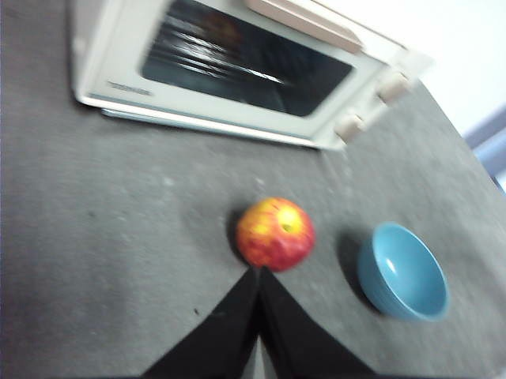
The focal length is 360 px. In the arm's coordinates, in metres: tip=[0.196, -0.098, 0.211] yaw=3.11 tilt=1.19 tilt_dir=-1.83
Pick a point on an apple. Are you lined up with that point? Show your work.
Apple: at (274, 233)
Going straight down, the gripper lands: below the image
Offset right in the image ≈ 0.088 m
Offset up in the image ≈ 0.137 m
Image right, in the arm's axes = (cos(yaw), sin(yaw)) = (cos(3.11), sin(3.11)) = (-1.000, 0.032)
Image up, in the arm's axes = (-sin(yaw), cos(yaw)) = (-0.032, -1.000)
Move = offset right · image right + offset up · image up = 0.088 · (-1.000, 0.032) + 0.137 · (-0.032, -1.000) = (-0.092, -0.134) m
Target = tip + move = (0.196, -0.098) + (-0.092, -0.134) = (0.104, -0.232) m
Length of the move = √((-0.092)² + (-0.134)²) = 0.163 m
Lined up (within 0.02 m)? 0.163 ≥ 0.02, so no
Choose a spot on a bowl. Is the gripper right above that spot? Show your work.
Bowl: at (401, 276)
Going straight down, the gripper lands: below the image
Offset right in the image ≈ 0.314 m
Offset up in the image ≈ 0.184 m
Image right, in the arm's axes = (cos(yaw), sin(yaw)) = (cos(3.11), sin(3.11)) = (-1.000, 0.032)
Image up, in the arm's axes = (-sin(yaw), cos(yaw)) = (-0.032, -1.000)
Move = offset right · image right + offset up · image up = 0.314 · (-1.000, 0.032) + 0.184 · (-0.032, -1.000) = (-0.320, -0.174) m
Target = tip + move = (0.196, -0.098) + (-0.320, -0.174) = (-0.124, -0.272) m
Length of the move = √((-0.320)² + (-0.174)²) = 0.364 m
Lined up (within 0.02 m)? 0.364 ≥ 0.02, so no
